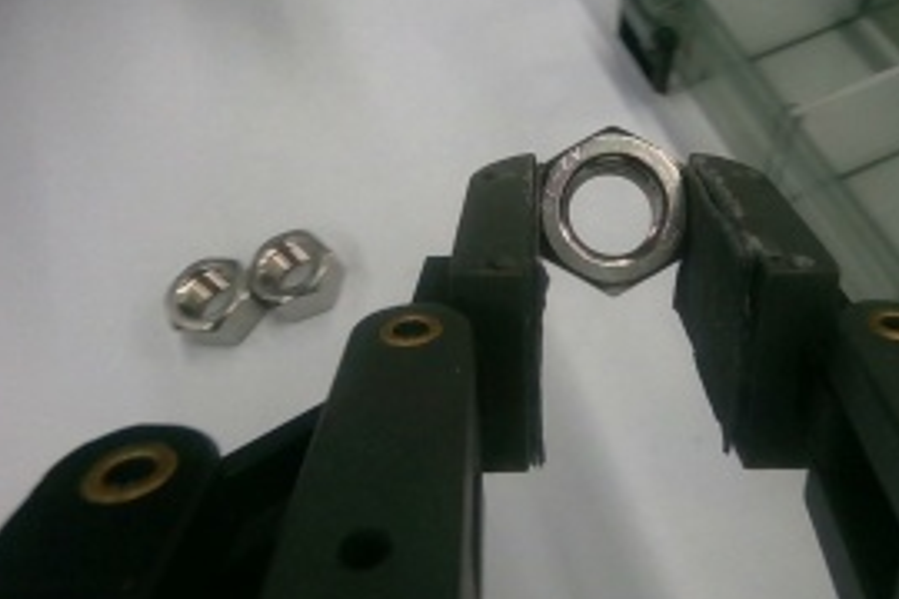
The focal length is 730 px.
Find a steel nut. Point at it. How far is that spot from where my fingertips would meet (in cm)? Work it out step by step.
Where the fingertips would meet: at (618, 281), depth ≈ 11.2 cm
Steel nut: at (294, 281), depth ≈ 18.6 cm
Forward = object depth − fingertip depth = 18.6 − 11.2 = 7.4 cm
Right of the fingertips ≈ -7.7 cm
Down from the fingertips ≈ 0.4 cm
Distance = √(forward² + right² + down²) = √(7.4² + (-7.7)² + 0.4²) = 10.7 cm
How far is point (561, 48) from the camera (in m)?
0.233
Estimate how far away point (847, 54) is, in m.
0.219
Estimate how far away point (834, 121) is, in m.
0.170
